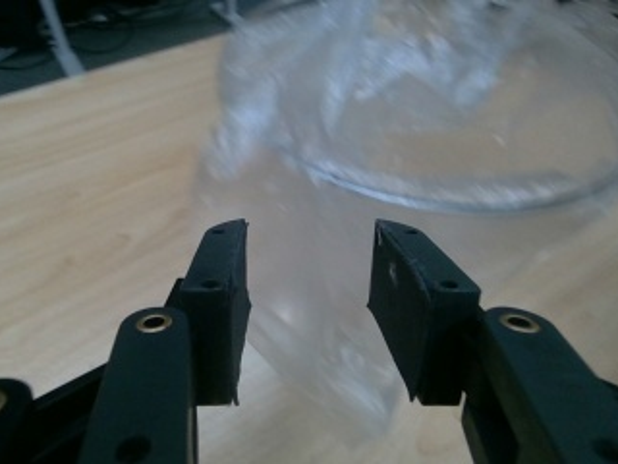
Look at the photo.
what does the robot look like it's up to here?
Probably reaching to grasp clear plastic
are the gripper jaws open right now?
Yes, they're open.
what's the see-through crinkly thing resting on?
It's lying on a light wood-look tabletop.
Could you estimate how far the plastic bag at pixel [323, 319] is from the camera?
27 cm
Depth reading at the point at [522, 215]?
35 cm
